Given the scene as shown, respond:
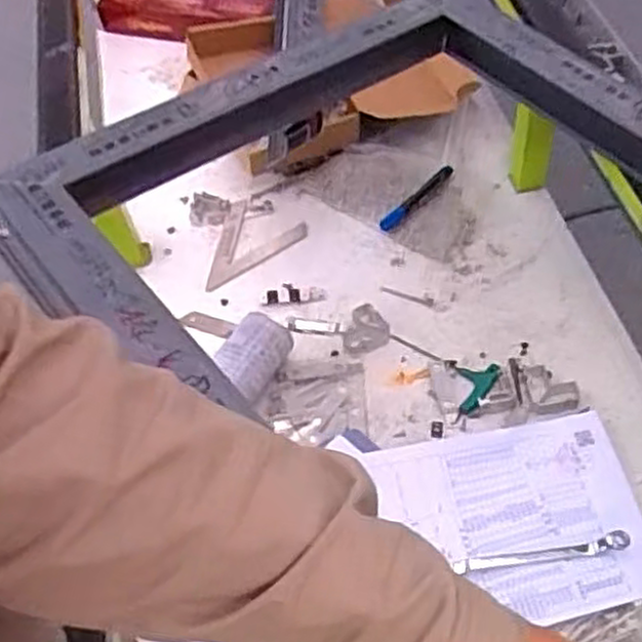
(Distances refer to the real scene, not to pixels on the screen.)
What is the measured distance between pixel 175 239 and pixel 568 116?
1.822 feet

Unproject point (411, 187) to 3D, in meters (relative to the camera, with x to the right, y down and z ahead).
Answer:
(0.130, -0.181, 1.081)

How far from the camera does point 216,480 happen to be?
1.033 ft

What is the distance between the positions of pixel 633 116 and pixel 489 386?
1.080 feet

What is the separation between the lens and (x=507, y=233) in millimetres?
1039

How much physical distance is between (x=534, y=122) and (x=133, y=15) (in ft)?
2.35

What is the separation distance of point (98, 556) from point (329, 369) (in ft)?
2.06

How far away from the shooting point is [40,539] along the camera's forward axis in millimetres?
302

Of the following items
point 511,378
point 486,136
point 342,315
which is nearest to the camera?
point 511,378

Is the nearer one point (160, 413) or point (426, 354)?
point (160, 413)

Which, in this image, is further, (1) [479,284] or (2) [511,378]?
(1) [479,284]

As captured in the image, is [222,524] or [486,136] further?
[486,136]

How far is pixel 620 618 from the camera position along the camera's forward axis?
26.38 inches

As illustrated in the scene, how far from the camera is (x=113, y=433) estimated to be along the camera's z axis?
0.30 meters

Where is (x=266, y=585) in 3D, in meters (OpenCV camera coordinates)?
(-0.022, 0.112, 0.321)

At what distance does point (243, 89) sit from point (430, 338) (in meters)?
0.36

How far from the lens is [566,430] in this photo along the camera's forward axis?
79.7 cm

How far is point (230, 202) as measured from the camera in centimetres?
112.5

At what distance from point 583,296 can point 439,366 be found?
211 mm

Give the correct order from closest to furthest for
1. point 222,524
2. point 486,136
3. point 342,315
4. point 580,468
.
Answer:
point 222,524 < point 580,468 < point 342,315 < point 486,136

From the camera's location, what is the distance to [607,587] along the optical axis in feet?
2.23

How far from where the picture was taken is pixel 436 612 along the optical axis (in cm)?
33.3

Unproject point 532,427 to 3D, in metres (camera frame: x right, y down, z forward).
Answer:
(0.232, 0.116, 0.807)
